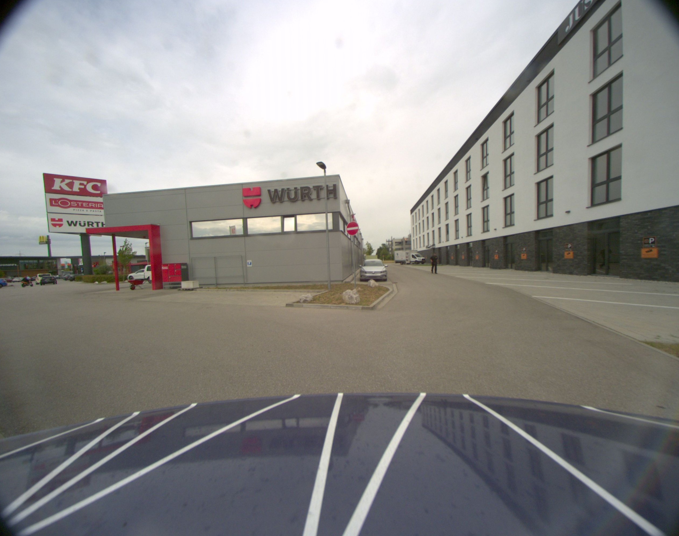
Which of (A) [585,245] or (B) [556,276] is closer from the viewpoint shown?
(A) [585,245]

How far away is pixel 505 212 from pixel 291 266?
60.9 ft

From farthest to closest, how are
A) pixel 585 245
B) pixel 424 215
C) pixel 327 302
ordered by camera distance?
pixel 424 215, pixel 585 245, pixel 327 302

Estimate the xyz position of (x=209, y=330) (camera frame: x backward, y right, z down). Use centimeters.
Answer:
(-627, -333, 162)

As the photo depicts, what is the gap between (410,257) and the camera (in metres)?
48.4

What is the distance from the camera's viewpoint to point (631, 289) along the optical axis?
9.19 metres

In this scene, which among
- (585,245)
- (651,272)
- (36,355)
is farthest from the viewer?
(585,245)

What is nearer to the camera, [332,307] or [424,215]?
[332,307]

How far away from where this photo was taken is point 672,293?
809 centimetres

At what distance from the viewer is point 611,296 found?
798 cm

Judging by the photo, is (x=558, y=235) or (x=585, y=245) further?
(x=558, y=235)

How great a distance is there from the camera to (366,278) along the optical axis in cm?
1577

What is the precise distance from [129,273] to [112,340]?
43148mm

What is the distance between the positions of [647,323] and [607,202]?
10.3 metres

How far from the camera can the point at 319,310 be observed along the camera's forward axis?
24.8 ft

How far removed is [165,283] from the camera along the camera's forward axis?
15926 millimetres

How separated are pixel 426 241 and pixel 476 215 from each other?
2418 cm

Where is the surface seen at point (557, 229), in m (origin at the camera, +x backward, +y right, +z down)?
(-14.79, 13.27, -2.30)

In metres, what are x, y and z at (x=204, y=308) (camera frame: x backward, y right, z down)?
(-9.28, -5.13, 1.56)

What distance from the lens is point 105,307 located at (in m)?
10.9

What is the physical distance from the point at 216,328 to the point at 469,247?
29452 millimetres

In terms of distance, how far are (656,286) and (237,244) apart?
2018cm

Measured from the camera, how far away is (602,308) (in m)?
6.51
